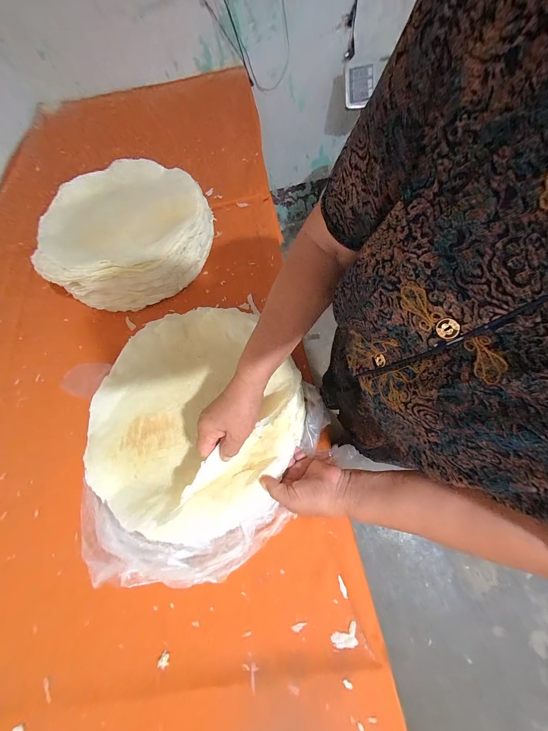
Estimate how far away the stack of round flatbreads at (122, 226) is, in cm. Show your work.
Endpoints: (36, 235), (214, 235)
Actual size ≈ 37.2 cm
Size in the image = 214 − 36 = 178 px
Focal length ≈ 250 px
Distance = focal length × actual size ÷ size in the image = 250 × 37.2 ÷ 178 = 52.2 cm
